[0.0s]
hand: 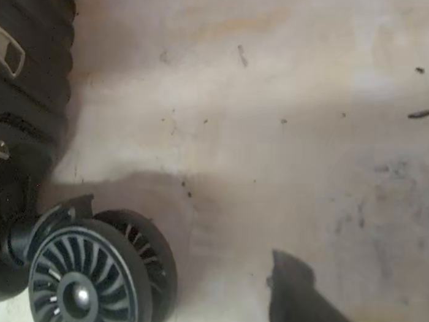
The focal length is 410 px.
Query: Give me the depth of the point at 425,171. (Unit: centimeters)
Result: The point at 425,171 sits about 19.4 centimetres away.
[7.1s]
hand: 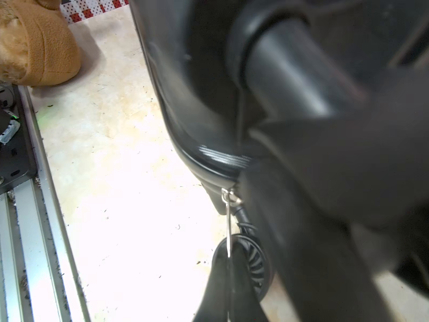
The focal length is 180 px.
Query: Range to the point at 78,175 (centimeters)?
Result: About 26.9 centimetres.
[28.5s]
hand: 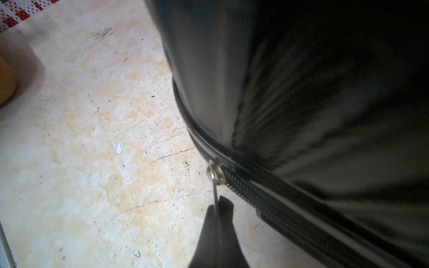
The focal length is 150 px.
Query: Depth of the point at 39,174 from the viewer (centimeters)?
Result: 21.8 centimetres, roughly.
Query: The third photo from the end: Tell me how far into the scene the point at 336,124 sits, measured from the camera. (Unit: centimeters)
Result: I'd say 20.7 centimetres.
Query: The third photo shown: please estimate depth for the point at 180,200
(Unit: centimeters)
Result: Looks like 19.4 centimetres.
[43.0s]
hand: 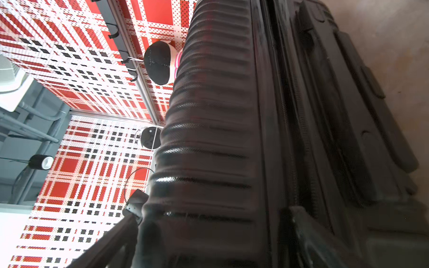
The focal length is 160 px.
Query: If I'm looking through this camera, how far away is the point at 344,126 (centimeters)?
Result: It's about 11.8 centimetres away.
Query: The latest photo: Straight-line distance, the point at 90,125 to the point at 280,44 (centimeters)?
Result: 114.8 centimetres or so.
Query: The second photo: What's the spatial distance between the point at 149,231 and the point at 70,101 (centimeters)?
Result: I get 28.5 centimetres.
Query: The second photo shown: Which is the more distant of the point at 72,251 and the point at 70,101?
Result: The point at 70,101.
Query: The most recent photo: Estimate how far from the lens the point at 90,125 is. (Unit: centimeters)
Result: Close to 95.8 centimetres.
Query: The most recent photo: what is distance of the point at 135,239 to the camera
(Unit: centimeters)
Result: Roughly 8.4 centimetres from the viewpoint.
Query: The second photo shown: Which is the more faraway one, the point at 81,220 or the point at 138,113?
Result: I'd go with the point at 138,113.
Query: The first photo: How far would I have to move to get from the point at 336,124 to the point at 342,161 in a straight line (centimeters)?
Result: Approximately 1.5 centimetres.
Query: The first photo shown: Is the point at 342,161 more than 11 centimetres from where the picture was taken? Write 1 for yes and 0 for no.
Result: 1
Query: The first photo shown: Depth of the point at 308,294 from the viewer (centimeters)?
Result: Somewhere near 9.9 centimetres.
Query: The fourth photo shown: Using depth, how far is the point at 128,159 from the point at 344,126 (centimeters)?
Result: approx 102.7 centimetres
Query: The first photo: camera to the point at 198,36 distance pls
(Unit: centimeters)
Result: 24.1 centimetres.
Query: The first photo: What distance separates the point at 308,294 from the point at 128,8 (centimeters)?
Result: Roughly 21.4 centimetres in a straight line.
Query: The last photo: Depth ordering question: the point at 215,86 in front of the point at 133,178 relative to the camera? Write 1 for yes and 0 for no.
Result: 1
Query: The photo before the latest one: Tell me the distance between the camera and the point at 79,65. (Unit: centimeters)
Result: The depth is 29.8 centimetres.
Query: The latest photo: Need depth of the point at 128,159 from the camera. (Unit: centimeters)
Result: Approximately 93.3 centimetres.
